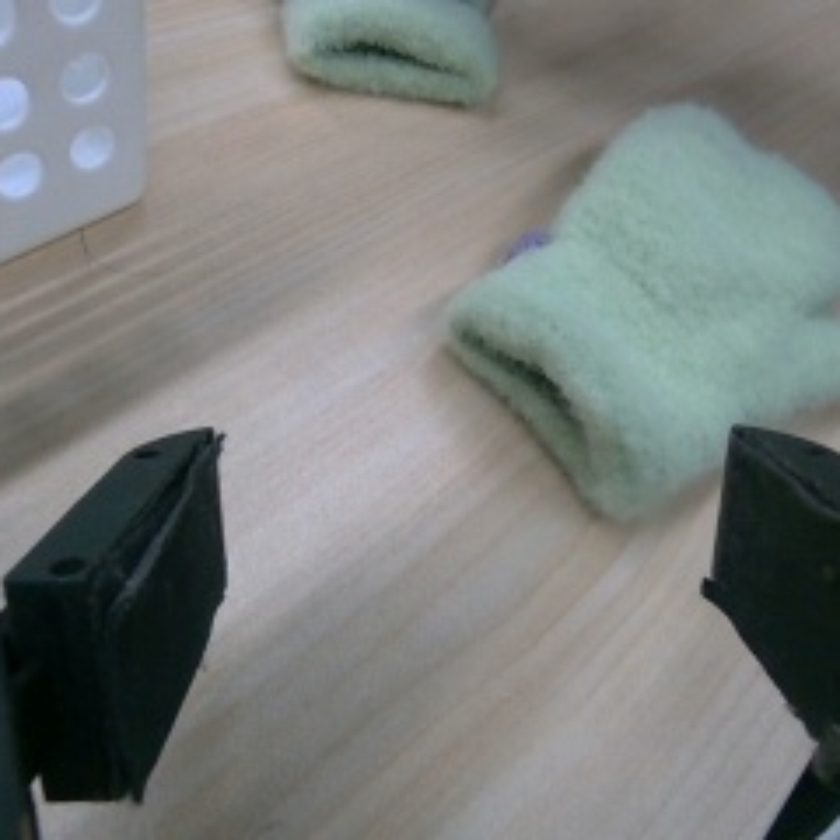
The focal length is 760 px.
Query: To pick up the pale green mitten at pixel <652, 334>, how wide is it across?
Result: It's about 7 cm across.
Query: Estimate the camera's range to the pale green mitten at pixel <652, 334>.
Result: Depth: 16 cm.
